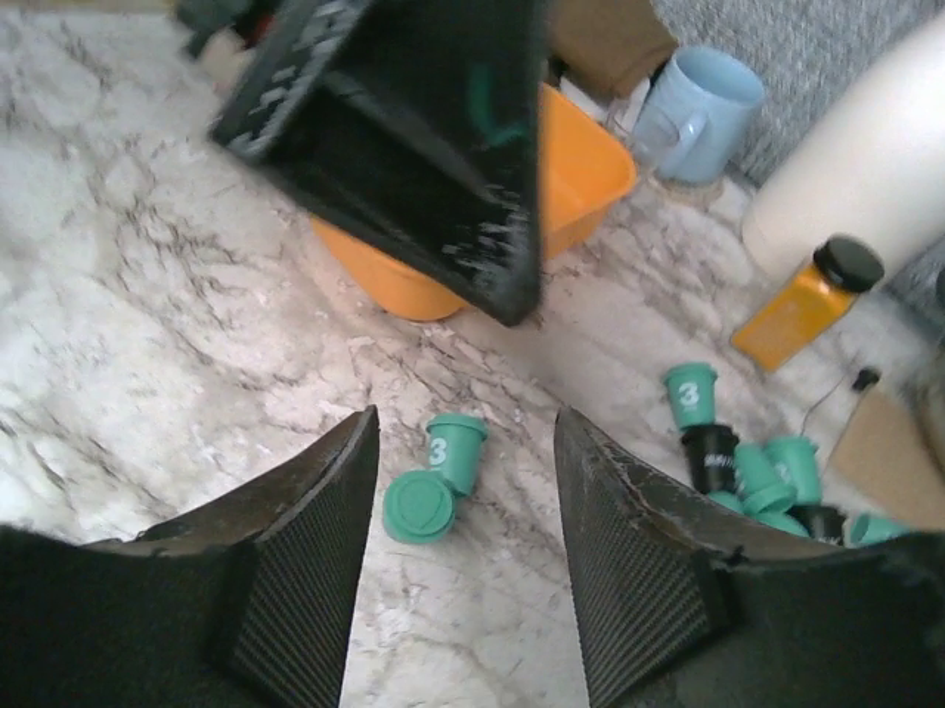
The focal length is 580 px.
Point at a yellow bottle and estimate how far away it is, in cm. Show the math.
Pixel: (845, 269)
Opposite edges: (754, 359), (867, 246)
Apparent size = sqrt((867 - 754)**2 + (359 - 246)**2) = 160 px
Physical size ~ 10.8 cm
Distance from the camera = focal length * physical size / apparent size = 580 * 10.8 / 160 = 39.1 cm
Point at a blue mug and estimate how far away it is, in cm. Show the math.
Pixel: (706, 92)
Opposite edges: (651, 90), (738, 142)
Apparent size = sqrt((738 - 651)**2 + (142 - 90)**2) = 101 px
Physical size ~ 9.3 cm
Distance from the camera = focal length * physical size / apparent size = 580 * 9.3 / 101 = 53.4 cm
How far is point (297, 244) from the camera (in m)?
0.414
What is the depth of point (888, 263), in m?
0.461
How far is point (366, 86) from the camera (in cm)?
11.4
